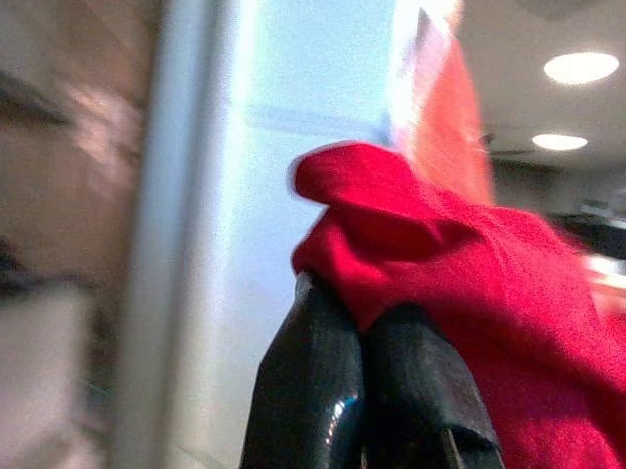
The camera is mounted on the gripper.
Q1. How much distance separates the camera from the spot at pixel 372,350?
a: 6.4 cm
b: 12.2 cm
c: 23.0 cm
d: 43.6 cm
A1. a: 6.4 cm

Q2. How much distance separates the camera from the spot at pixel 425,367?
a: 39.6 cm
b: 21.0 cm
c: 5.9 cm
d: 11.2 cm
A2. c: 5.9 cm

Q3. How much distance separates the camera from the spot at pixel 370,365?
a: 6.3 cm
b: 27.3 cm
c: 56.7 cm
d: 13.1 cm
A3. a: 6.3 cm

